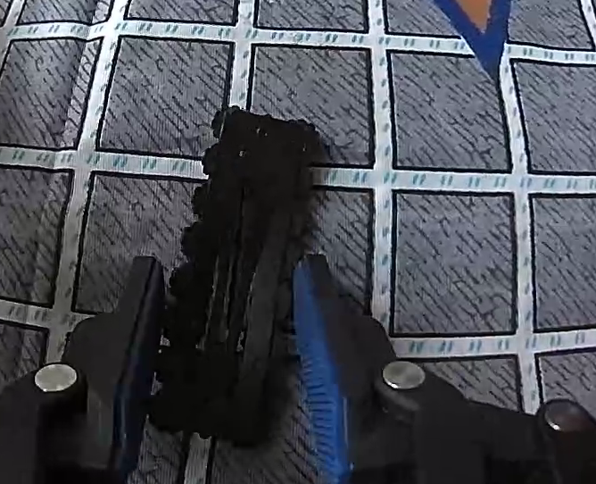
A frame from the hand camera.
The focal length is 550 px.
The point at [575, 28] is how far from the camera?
15.9cm
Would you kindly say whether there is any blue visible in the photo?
Yes, there is.
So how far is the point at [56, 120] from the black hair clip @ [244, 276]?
7.1cm
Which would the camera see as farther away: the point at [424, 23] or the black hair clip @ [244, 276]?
the point at [424, 23]
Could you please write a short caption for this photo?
A long black object with bumpy edges lies on grey checked fabric between two gripper jaws.
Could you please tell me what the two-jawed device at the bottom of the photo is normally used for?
Grasping and picking things up
